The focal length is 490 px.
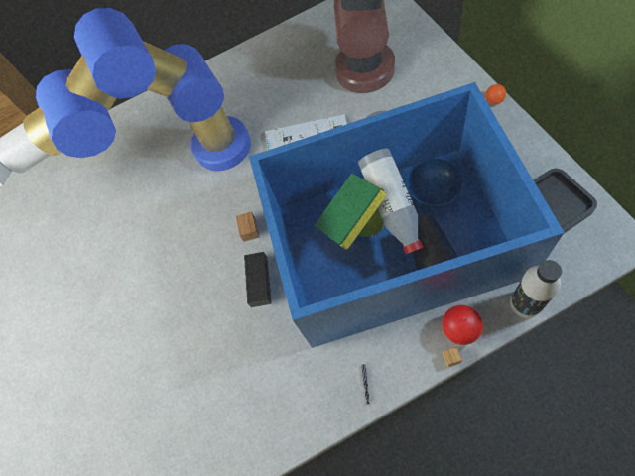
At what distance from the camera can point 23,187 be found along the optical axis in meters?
1.102

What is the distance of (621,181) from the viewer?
1.243m

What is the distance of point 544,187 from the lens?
2.966 ft

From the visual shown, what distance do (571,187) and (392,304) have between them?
420 mm

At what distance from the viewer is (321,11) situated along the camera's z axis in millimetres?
1201

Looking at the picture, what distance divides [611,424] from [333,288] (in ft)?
3.157

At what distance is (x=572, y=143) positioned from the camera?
1.339m

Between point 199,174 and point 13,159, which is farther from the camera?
point 199,174

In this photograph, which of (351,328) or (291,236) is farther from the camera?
(291,236)

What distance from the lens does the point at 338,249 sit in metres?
0.914

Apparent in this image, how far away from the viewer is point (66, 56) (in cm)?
231.0

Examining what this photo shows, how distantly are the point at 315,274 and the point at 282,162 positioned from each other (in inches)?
8.34

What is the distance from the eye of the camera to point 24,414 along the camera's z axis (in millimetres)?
872

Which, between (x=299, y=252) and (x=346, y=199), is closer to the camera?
(x=346, y=199)

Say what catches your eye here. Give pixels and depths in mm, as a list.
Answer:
- ball (495,94): 972 mm
- box (257,280): 886 mm
- bottle (395,198): 795 mm
- block (247,226): 936 mm

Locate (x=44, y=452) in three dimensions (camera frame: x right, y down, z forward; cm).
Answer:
(-46.7, 36.7, 83.6)

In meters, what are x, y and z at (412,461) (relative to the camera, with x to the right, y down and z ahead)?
(0.260, 0.614, 1.349)

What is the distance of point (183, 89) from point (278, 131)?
0.262 meters
